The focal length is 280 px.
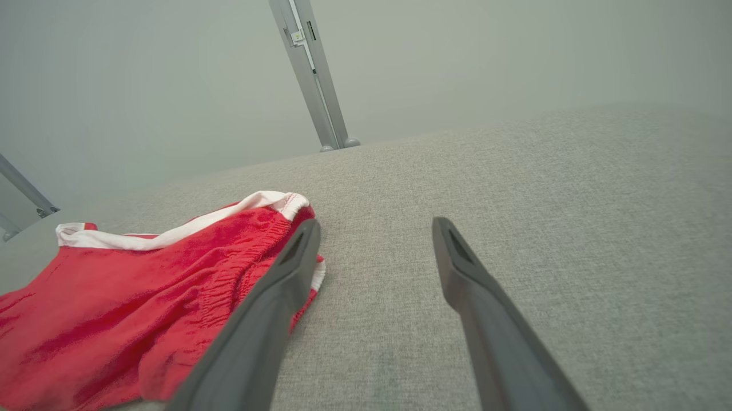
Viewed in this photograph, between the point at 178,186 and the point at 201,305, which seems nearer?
the point at 201,305

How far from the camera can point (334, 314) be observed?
17.5 centimetres

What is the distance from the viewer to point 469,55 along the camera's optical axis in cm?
57.2

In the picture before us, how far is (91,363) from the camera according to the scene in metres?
0.151

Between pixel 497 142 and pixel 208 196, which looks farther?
pixel 208 196

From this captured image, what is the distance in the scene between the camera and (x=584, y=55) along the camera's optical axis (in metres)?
0.552

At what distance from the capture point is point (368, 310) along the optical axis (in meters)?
0.172

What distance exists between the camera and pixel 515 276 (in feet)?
0.555

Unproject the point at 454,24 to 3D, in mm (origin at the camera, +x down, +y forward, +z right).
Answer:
(-350, 540, 173)

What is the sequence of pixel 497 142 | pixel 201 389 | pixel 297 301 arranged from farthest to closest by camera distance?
pixel 497 142
pixel 297 301
pixel 201 389

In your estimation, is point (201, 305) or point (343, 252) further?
point (343, 252)

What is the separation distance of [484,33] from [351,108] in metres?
0.309

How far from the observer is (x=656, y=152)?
232mm

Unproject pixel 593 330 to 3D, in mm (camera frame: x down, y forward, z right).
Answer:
(64, 138, 115)

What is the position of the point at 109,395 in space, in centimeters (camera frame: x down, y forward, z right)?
(10.9, 15.2, -14.6)

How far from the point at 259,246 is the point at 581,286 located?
196 mm

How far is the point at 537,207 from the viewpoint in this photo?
0.684 ft

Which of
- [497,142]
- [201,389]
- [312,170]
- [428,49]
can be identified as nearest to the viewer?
[201,389]

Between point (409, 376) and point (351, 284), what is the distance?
66 millimetres

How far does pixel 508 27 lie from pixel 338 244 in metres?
0.575

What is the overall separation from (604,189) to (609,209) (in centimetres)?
2.4

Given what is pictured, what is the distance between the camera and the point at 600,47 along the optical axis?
0.541 meters

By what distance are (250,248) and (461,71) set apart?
0.584 meters
